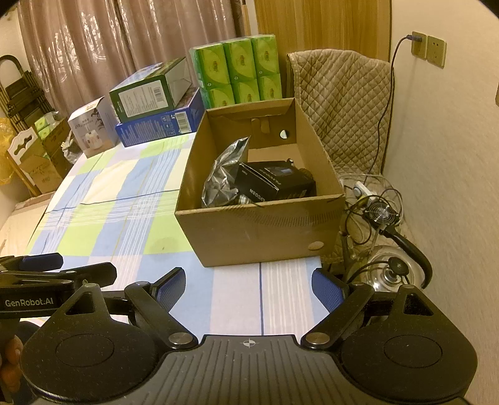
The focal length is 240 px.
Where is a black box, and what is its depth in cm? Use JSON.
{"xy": [260, 180], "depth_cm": 34.0}
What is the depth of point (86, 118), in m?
0.62
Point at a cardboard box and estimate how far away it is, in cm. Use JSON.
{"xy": [281, 230], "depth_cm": 30.4}
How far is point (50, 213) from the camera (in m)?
0.56
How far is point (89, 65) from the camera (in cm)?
120.2
